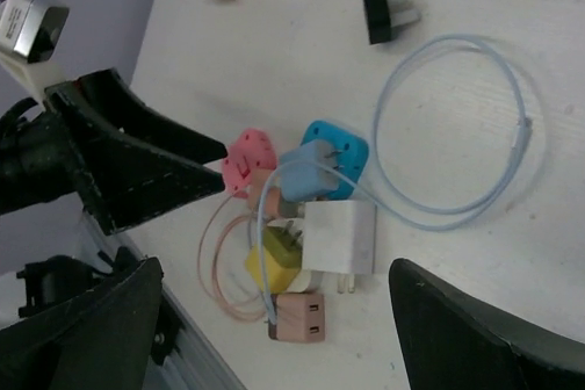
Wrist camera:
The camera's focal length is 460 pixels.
How far is the yellow plug from me, looking through this camera (mm)? No need to be exact. Write numbers in words.
Three hundred seventy-three millimetres
How far do the fingertips need to slide left or right to match up with the yellow plug (mm)? No need to be exact. Write numbers in words.
Right three millimetres
